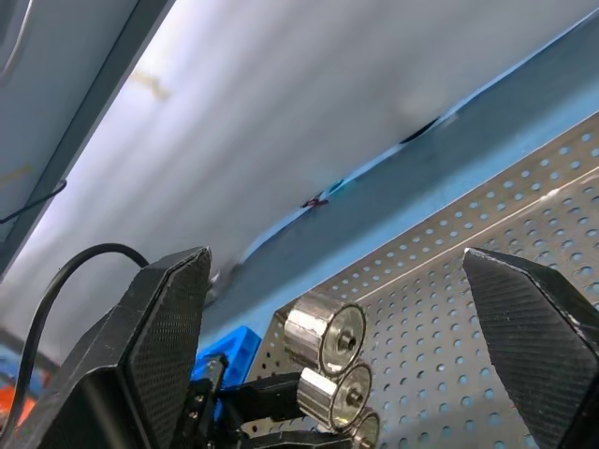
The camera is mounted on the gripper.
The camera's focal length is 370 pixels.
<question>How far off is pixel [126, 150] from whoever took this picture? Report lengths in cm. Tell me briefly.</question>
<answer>Roughly 81.0 centimeters.</answer>
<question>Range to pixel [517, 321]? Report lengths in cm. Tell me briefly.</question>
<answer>Estimated at 8.0 centimeters.</answer>
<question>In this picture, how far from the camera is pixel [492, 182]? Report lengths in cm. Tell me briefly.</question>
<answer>Roughly 30.6 centimeters from the viewpoint.</answer>
